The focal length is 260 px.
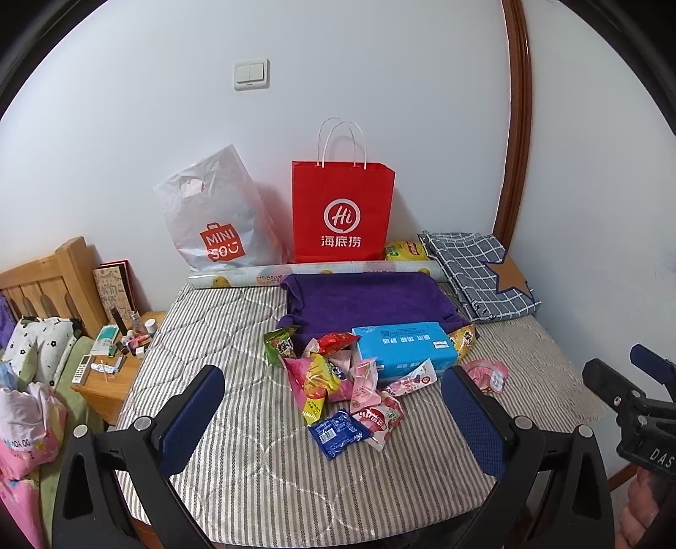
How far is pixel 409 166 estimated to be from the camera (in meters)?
0.64

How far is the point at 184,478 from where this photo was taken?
221mm

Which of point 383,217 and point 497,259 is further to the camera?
point 497,259

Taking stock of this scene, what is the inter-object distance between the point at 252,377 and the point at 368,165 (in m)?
0.55

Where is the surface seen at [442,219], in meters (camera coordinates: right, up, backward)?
(0.339, 0.230, -0.741)

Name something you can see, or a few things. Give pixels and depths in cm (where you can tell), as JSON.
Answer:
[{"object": "wooden nightstand", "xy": [110, 380]}, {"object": "folded checked cloth", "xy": [481, 270], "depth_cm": 62.2}, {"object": "blue tissue pack", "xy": [403, 346], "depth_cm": 36.9}, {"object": "striped mattress", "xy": [253, 456], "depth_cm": 26.9}, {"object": "red paper bag", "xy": [342, 211], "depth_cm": 57.8}, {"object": "purple cloth", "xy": [367, 297], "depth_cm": 57.2}]

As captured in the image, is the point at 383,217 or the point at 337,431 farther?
the point at 383,217

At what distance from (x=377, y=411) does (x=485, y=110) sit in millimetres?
851

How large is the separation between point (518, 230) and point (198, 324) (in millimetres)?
961

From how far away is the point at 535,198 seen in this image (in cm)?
58.5

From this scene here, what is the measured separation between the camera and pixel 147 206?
586 millimetres

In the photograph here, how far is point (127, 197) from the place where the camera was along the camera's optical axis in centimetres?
55.3

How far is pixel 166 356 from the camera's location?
39.2 cm

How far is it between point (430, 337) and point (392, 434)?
16.2 centimetres

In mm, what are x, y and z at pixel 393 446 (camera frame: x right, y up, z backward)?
(78, -201, -291)

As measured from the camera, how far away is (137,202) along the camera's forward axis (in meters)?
0.57

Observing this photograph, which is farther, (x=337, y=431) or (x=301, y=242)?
(x=301, y=242)

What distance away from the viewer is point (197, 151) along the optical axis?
21.18 inches
